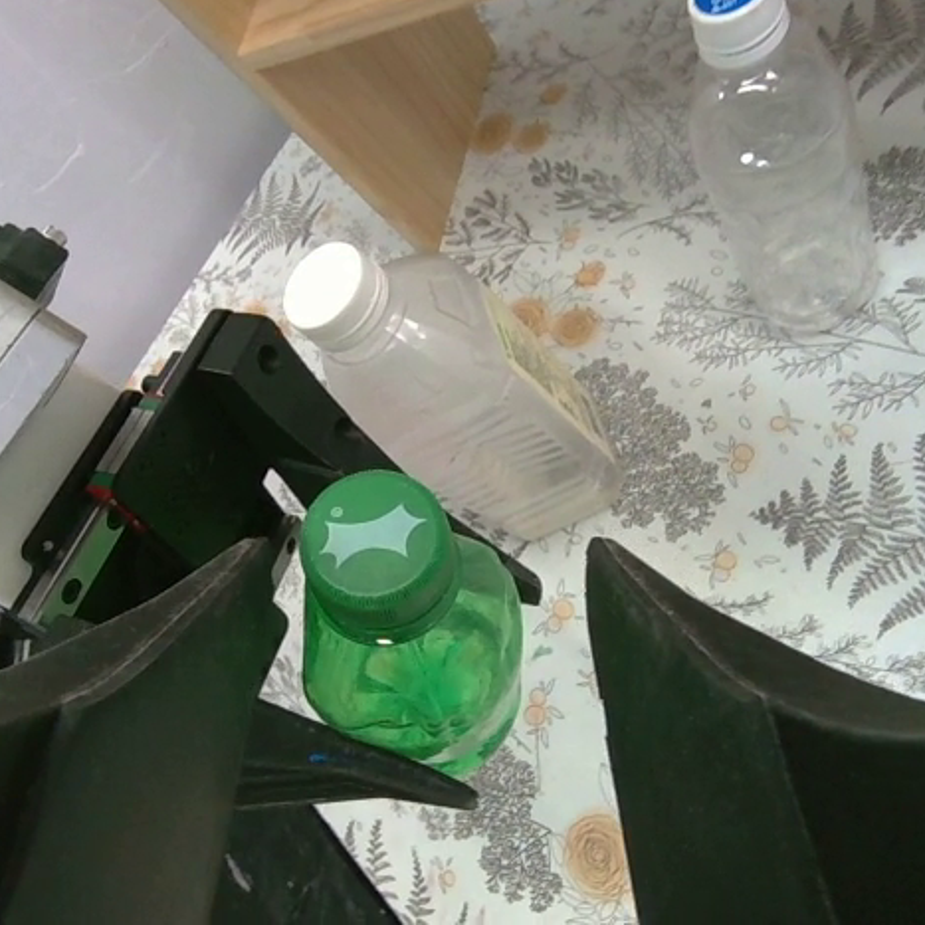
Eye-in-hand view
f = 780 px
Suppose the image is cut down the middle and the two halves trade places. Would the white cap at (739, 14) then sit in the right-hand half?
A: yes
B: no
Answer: B
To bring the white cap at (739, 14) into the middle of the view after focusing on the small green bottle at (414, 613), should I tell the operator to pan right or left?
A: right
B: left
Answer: A
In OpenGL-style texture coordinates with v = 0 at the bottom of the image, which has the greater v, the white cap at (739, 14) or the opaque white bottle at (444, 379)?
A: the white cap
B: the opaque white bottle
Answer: A
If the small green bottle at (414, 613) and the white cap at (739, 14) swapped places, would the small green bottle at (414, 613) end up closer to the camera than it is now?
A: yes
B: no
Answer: B
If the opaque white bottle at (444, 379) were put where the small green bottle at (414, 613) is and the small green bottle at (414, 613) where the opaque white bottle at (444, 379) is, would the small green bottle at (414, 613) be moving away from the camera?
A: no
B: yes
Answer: B
